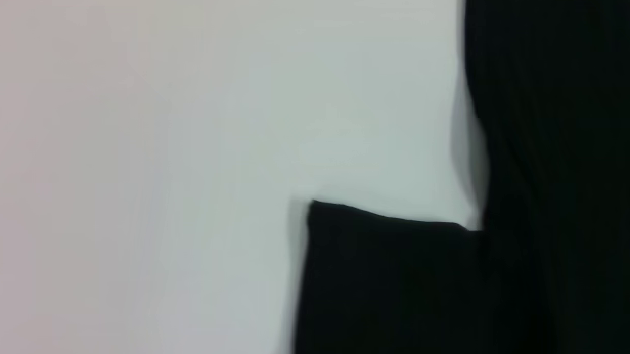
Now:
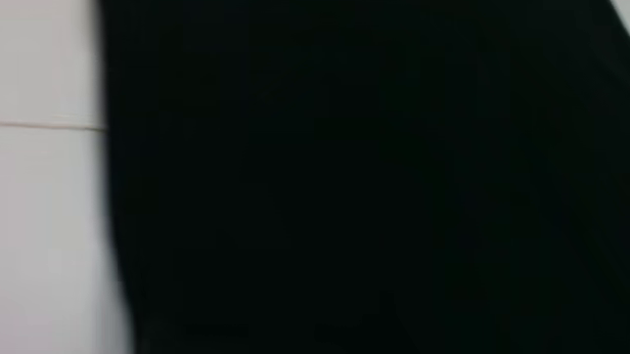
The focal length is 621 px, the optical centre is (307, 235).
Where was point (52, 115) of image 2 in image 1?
out of view
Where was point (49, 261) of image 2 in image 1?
[413, 55]
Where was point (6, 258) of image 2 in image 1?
[382, 39]
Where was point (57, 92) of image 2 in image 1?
out of view
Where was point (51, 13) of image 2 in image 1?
out of view
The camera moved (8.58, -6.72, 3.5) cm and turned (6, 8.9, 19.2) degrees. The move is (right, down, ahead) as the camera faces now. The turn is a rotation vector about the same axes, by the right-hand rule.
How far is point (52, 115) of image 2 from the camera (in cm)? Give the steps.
Same point in image 1: out of view, so can't triangulate
Depth ≈ 30.2 cm
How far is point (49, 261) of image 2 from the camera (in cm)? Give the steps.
Same point in image 1: (413, 55)
Lens distortion: small
With the camera's turn undone = (413, 55) rotated by (-6, -8.9, -19.2) degrees = (264, 116)
Shift in x = 264 − 49 = 215 px
Pixels from centre = 264 − 307 = -43 px
Depth = (focal length × move right − pixels from centre × move ahead) / shift = (621 × 8.58 − (-43) × 3.5) / 215 = (5328.18 − (-150.5)) / 215 = 5478.68 / 215 = 25.5 cm
